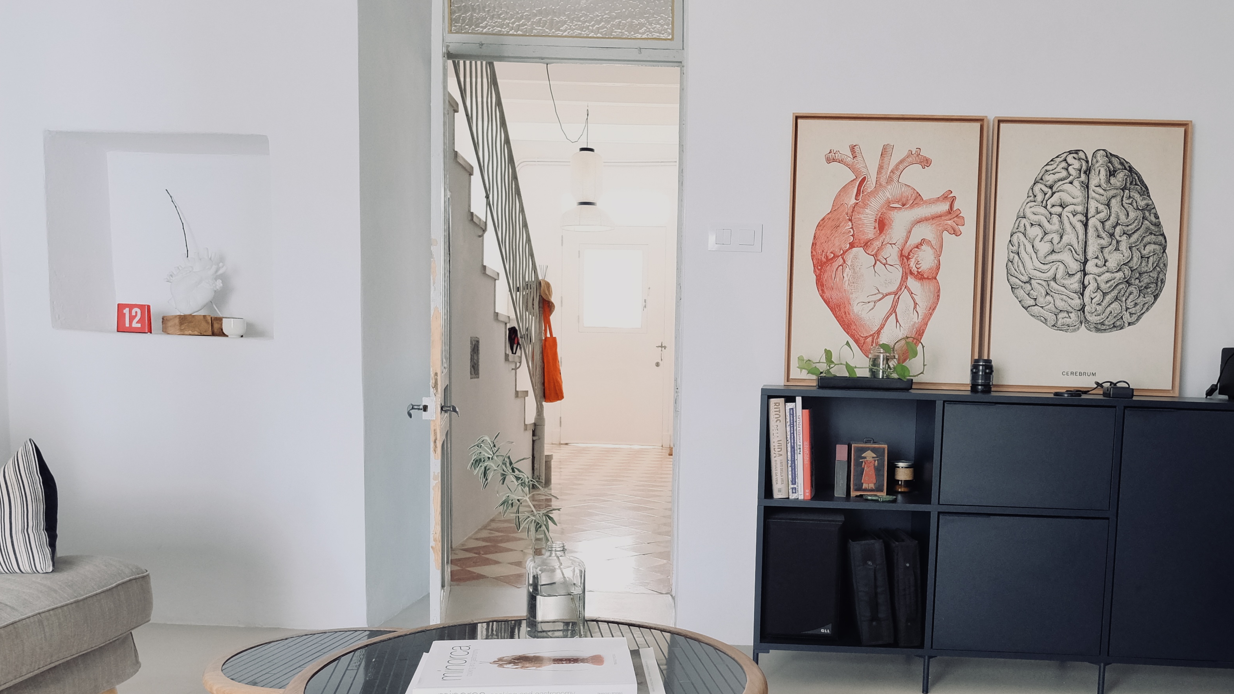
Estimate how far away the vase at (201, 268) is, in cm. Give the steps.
Opposite edges: (173, 197), (172, 311)
Actual size ≈ 36.2 cm
Apparent size = sqrt((173 - 172)^2 + (311 - 197)^2) = 114 px
Focal length ≈ 980 px
Depth = focal length * actual size / apparent size = 980 * 36.2 / 114 = 311.2 cm
